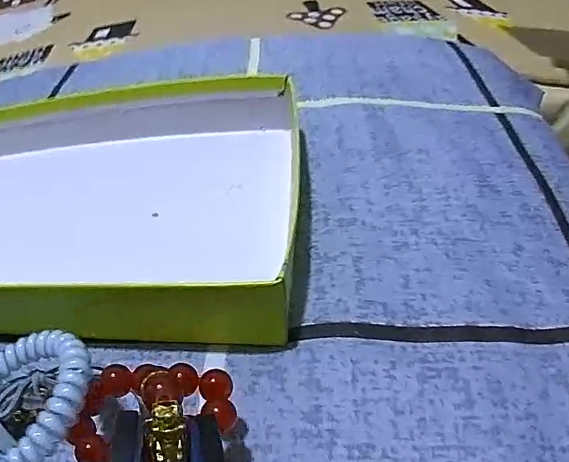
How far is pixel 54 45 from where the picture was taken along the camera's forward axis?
0.674 meters

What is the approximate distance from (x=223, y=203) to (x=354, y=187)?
0.063m

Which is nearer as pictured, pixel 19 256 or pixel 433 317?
pixel 433 317

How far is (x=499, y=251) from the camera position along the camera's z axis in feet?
0.679

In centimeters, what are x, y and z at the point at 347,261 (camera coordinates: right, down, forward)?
(2.6, 1.2, 20.6)

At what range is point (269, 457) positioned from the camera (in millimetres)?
144

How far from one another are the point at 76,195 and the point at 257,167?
9.5 cm

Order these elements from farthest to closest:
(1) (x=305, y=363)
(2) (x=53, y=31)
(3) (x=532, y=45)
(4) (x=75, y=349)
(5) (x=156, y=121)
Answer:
(2) (x=53, y=31)
(3) (x=532, y=45)
(5) (x=156, y=121)
(1) (x=305, y=363)
(4) (x=75, y=349)

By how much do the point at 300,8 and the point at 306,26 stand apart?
0.289 ft

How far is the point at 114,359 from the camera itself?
0.172 meters

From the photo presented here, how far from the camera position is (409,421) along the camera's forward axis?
0.498ft

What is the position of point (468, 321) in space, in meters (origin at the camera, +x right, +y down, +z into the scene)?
(0.070, 0.031, 0.180)

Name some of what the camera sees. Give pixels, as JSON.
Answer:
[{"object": "red bead bracelet", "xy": [153, 393]}]

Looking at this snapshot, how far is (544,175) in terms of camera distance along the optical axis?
0.248 m

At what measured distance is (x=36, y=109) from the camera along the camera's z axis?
280 mm

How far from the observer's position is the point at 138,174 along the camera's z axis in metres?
0.260

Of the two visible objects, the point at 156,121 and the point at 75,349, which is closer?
the point at 75,349

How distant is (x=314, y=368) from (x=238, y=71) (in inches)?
9.54
